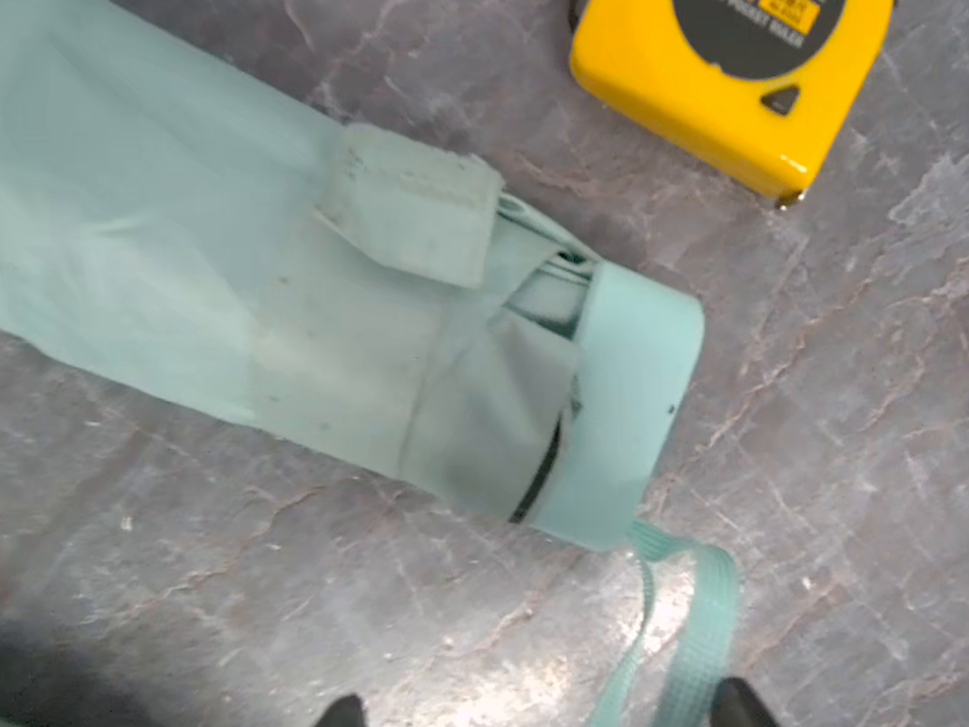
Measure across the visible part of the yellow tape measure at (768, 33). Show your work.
True size: about 6.1 cm
Opposite edges: (580, 18), (881, 42)
Apparent size = sqrt((881 - 580)^2 + (42 - 18)^2) = 302 px
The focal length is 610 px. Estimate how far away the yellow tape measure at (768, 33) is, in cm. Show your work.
Distance from the camera = focal length * true size / apparent size = 610 * 6.1 / 302 = 12.3 cm
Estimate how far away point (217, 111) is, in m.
0.115
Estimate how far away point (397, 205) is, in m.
0.111
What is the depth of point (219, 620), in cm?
15.5
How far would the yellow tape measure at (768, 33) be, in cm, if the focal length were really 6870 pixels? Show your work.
Distance from the camera = focal length * true size / apparent size = 6870 * 6.1 / 302 = 138.8 cm
